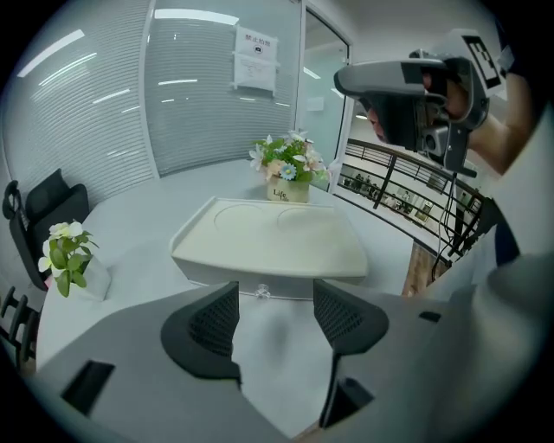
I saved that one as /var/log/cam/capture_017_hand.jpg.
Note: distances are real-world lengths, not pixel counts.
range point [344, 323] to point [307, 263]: 8.7 cm
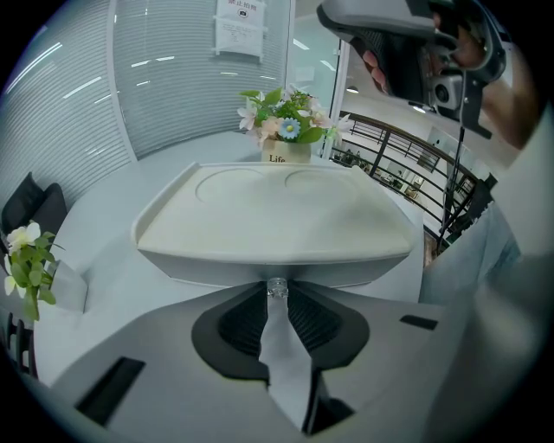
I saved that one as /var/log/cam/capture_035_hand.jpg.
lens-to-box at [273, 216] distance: 10.7 cm
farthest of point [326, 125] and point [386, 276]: point [326, 125]
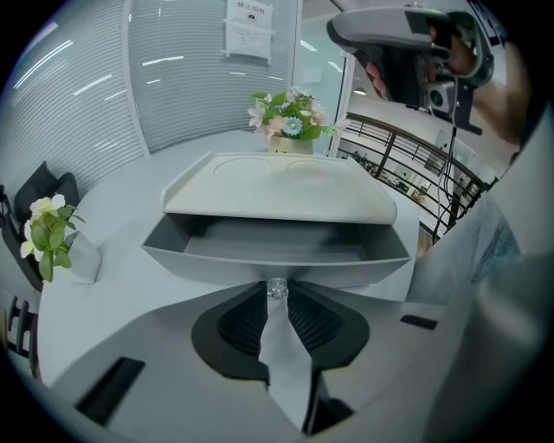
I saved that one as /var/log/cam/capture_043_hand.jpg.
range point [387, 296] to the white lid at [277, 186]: 18.5 cm
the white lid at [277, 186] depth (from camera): 13.9 cm
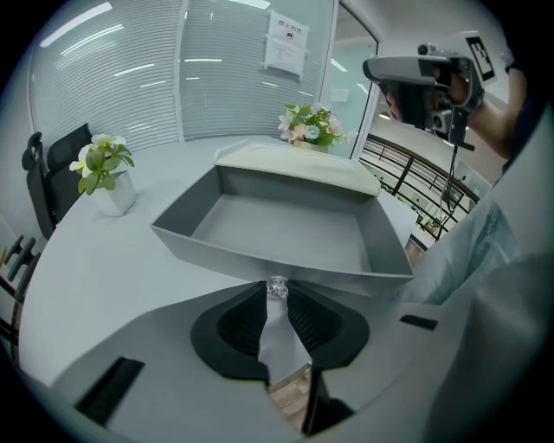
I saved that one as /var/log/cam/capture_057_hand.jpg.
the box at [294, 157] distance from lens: 21.6 cm
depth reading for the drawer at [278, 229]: 17.5 cm
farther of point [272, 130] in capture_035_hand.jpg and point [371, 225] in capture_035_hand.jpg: point [272, 130] in capture_035_hand.jpg
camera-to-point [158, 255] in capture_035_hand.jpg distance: 8.3 cm
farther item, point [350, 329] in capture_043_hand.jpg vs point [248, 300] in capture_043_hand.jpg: point [248, 300] in capture_043_hand.jpg
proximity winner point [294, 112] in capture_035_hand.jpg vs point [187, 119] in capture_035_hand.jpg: point [294, 112] in capture_035_hand.jpg
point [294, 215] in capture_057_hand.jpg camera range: 19.7 cm
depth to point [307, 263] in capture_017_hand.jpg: 14.1 cm
